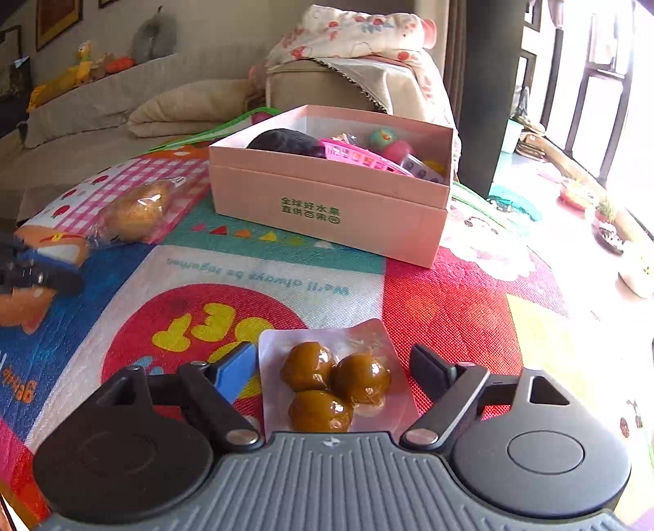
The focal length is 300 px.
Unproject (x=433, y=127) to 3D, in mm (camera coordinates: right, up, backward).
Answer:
(121, 176, -320)

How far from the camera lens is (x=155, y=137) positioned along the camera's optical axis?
28.50 inches

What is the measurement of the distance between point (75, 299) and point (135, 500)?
0.748 feet

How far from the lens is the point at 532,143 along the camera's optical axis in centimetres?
241.9

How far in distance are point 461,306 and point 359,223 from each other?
9.3cm

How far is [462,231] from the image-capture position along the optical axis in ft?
0.865

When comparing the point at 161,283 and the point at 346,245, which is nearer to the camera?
the point at 161,283

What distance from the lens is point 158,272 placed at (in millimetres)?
209

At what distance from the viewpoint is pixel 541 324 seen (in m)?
0.187

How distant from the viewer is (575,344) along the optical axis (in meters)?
0.174

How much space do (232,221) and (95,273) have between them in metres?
0.136

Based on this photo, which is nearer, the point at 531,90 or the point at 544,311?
the point at 544,311

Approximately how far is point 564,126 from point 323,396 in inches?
139.86

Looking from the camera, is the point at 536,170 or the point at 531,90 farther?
the point at 531,90

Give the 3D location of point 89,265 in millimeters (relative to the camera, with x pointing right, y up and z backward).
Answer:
(-219, 8, -212)

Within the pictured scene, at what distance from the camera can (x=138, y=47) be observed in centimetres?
98.1

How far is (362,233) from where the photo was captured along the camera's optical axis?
0.224 meters

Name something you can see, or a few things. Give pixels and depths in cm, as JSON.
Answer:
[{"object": "pink basket", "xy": [359, 157], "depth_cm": 21.7}, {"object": "colourful play mat", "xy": [462, 302], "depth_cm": 19.7}, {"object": "folded blanket", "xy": [192, 106], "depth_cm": 64.2}, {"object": "open pink box", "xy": [327, 212], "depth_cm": 22.4}]
